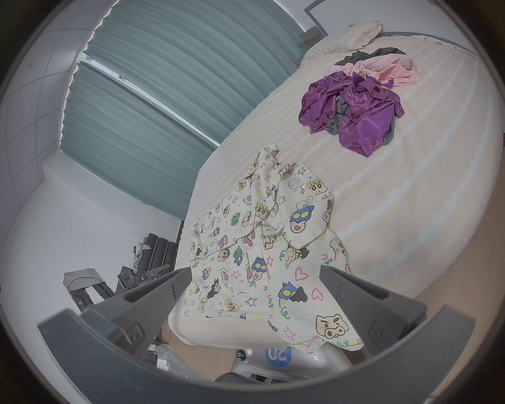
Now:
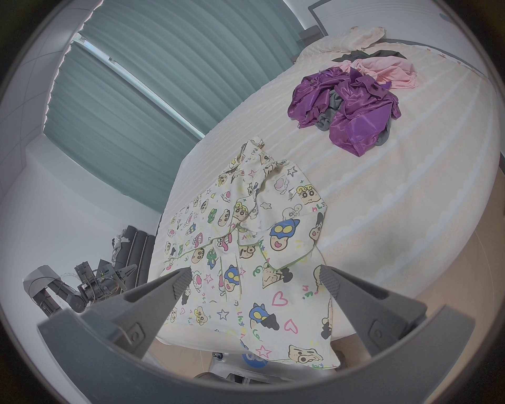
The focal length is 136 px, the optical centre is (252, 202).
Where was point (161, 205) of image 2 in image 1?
[181, 212]
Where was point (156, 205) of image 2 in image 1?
[177, 212]
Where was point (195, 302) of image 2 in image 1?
[224, 296]
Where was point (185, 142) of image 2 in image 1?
[199, 152]
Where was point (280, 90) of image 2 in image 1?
[289, 96]
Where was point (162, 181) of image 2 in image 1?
[180, 190]
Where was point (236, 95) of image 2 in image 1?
[246, 103]
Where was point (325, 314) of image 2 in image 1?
hidden
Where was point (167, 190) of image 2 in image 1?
[186, 198]
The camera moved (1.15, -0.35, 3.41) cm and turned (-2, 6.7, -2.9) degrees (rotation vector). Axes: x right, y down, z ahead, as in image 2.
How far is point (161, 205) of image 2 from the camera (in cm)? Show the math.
In image 1: (181, 212)
Lens distortion: too large to triangulate
Depth ≈ 221.7 cm
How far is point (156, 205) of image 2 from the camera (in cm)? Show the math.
In image 1: (177, 212)
Lens distortion: too large to triangulate
Depth ≈ 216.0 cm
